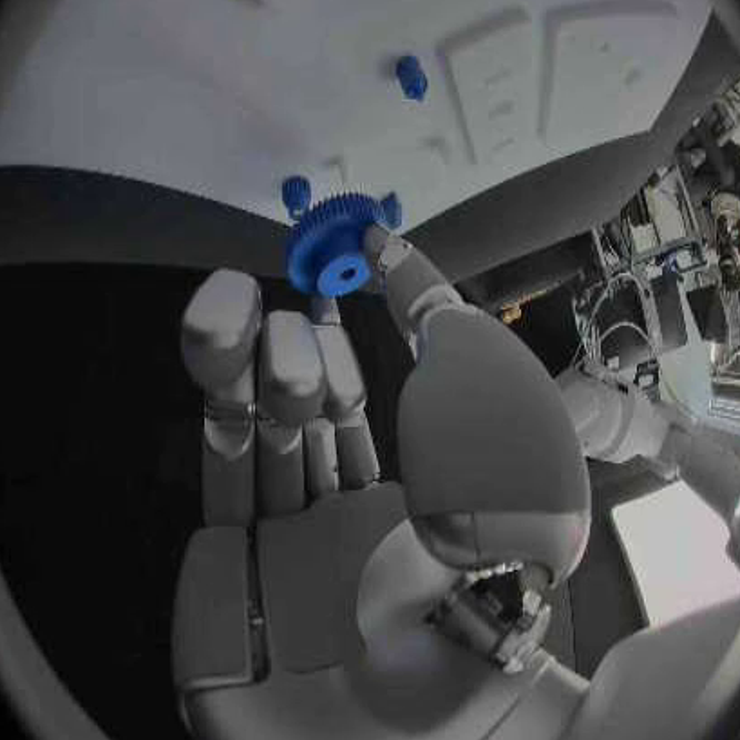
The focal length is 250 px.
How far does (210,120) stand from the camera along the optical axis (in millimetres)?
83

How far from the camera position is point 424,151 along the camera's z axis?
0.15m

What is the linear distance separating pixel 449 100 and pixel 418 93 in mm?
42

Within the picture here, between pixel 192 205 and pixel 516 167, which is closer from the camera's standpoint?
pixel 192 205

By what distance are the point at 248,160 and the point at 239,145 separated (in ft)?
0.04

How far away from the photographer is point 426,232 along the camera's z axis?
0.994ft

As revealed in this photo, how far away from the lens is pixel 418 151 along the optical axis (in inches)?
5.94

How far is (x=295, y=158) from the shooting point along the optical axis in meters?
0.13

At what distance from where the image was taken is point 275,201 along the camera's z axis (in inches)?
6.40

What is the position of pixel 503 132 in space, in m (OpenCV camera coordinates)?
(0.101, -0.143, 0.132)

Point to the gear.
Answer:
(330, 248)

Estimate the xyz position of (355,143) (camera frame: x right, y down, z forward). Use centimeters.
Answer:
(-1.1, -11.9, 13.3)

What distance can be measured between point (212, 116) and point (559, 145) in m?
0.28

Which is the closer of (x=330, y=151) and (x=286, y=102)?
(x=286, y=102)

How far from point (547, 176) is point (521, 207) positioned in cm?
7.1

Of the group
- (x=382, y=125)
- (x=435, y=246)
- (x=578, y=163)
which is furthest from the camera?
(x=435, y=246)

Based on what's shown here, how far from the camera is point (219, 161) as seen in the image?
0.359 feet

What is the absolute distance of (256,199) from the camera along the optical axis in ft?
0.50
